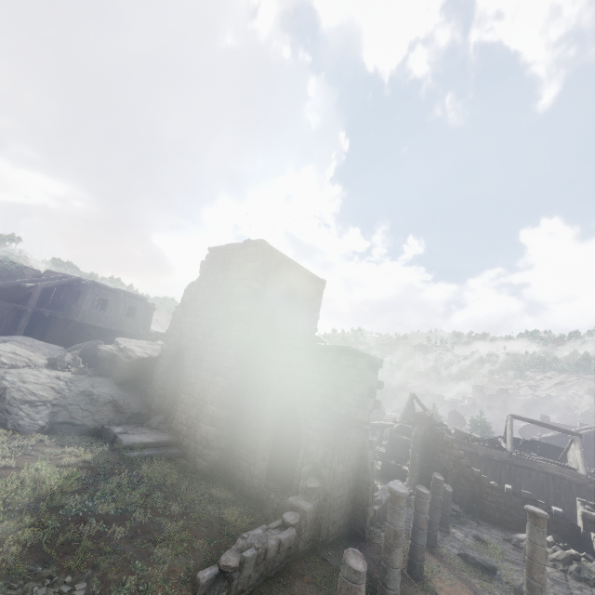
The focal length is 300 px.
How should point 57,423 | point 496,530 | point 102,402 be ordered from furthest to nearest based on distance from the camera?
1. point 496,530
2. point 102,402
3. point 57,423

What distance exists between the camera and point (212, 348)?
14094 mm

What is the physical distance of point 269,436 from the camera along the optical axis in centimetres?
1213

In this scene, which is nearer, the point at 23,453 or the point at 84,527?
the point at 84,527

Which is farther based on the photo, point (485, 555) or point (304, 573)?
point (485, 555)

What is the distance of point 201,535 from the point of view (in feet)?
27.6

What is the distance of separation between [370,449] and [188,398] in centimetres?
879

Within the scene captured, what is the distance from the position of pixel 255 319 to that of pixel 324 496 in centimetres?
760

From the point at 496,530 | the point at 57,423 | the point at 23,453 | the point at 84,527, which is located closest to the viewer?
the point at 84,527

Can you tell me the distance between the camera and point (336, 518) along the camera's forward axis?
11.1 m

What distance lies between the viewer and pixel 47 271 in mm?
48656

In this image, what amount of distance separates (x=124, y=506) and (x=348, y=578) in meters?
6.26

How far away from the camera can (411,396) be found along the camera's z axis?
110 ft

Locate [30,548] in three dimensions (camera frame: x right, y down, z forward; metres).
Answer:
(-5.65, 5.29, 6.29)

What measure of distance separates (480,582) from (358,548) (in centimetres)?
519

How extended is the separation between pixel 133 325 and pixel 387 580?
2397 centimetres

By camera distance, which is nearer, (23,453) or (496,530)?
(23,453)

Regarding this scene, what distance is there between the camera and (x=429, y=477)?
21.8 meters

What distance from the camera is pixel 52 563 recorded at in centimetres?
622

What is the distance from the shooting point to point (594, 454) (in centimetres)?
3497

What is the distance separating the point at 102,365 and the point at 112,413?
3698 millimetres

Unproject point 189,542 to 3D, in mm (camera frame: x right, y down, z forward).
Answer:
(-2878, 6510, 7906)

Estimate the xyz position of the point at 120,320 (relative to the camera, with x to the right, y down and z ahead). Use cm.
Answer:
(-1437, 185, 2414)
